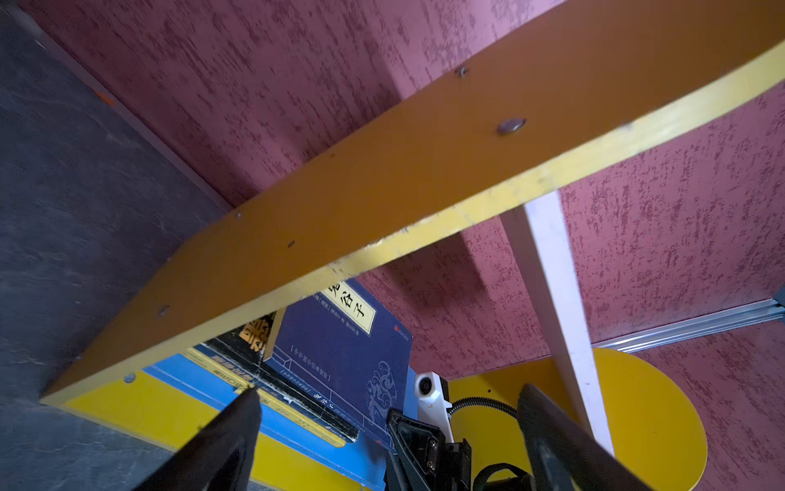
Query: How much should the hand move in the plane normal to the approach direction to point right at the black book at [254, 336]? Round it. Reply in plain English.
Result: To center the black book at [254, 336] on the tool axis, the gripper moves 11 centimetres left and 8 centimetres down.
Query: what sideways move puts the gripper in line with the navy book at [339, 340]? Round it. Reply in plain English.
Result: The horizontal offset in the image from the tool tip to the navy book at [339, 340] is 5 centimetres left.
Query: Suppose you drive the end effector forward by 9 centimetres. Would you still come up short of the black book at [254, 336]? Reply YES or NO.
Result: YES.
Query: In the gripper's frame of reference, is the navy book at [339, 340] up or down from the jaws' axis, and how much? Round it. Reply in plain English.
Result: The up/down offset of the navy book at [339, 340] from the tool axis, in the tool frame, is 13 centimetres down.
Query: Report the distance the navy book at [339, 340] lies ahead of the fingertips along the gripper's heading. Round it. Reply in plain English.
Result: In the pointing direction, the distance still to close between the jaws and the navy book at [339, 340] is 16 centimetres.
